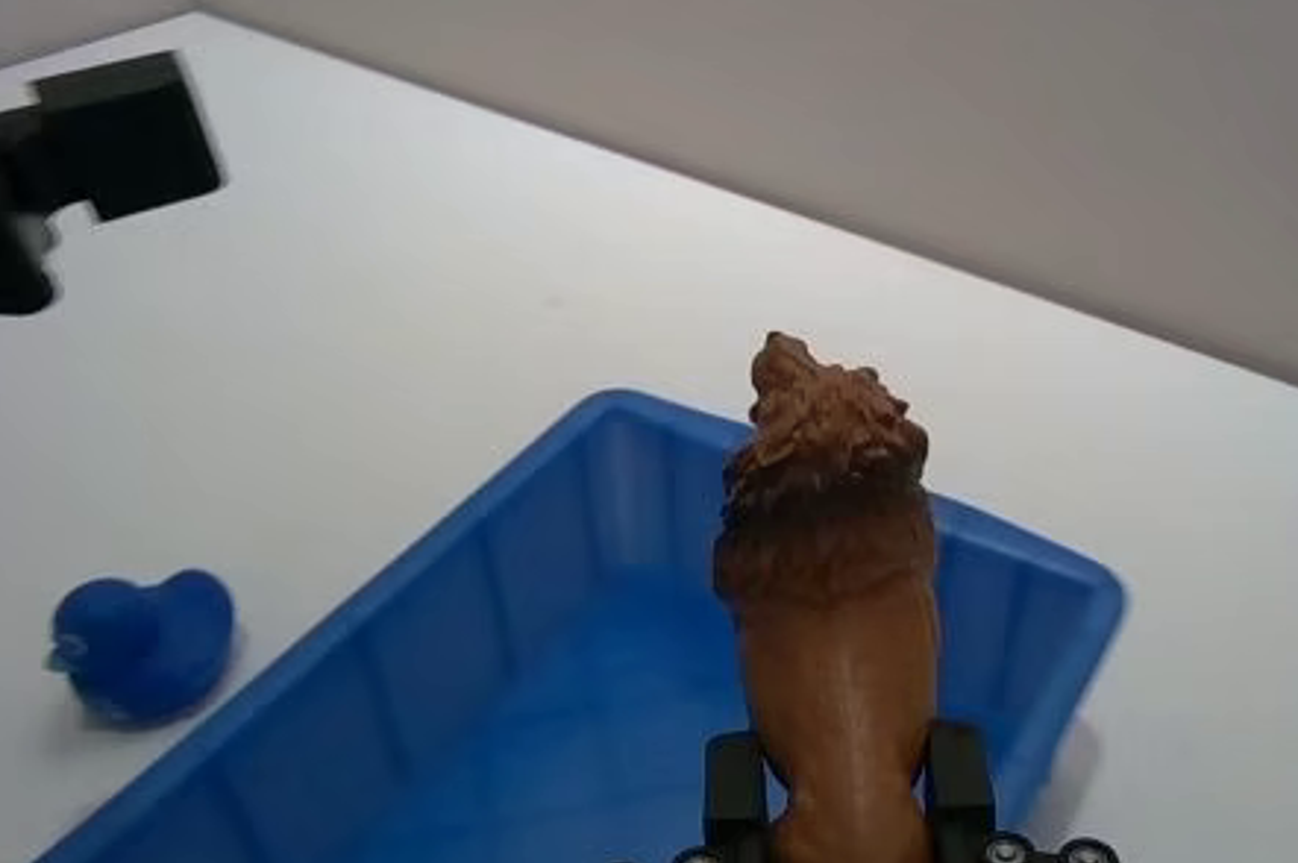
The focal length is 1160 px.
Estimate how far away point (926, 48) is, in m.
0.541
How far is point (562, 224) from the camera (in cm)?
60.7
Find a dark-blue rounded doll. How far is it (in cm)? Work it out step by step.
Location: (145, 641)
Edges: (138, 584), (152, 727)
Span in the image = √((152 − 138)² + (727 − 584)²) = 144 px
Real span ≈ 4.6 cm
Depth = focal length × real span ÷ span in the image = 1160 × 4.6 ÷ 144 = 37.1 cm
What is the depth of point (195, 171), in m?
0.159
